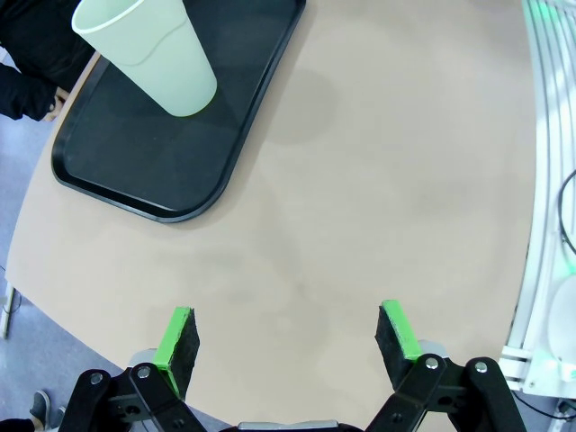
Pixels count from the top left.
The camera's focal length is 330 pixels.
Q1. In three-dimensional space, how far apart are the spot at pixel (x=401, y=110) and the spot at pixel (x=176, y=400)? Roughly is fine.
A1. 31cm

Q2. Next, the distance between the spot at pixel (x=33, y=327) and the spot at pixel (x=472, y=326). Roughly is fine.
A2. 189cm

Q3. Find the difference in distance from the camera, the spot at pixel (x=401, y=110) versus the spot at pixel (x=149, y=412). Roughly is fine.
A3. 22cm

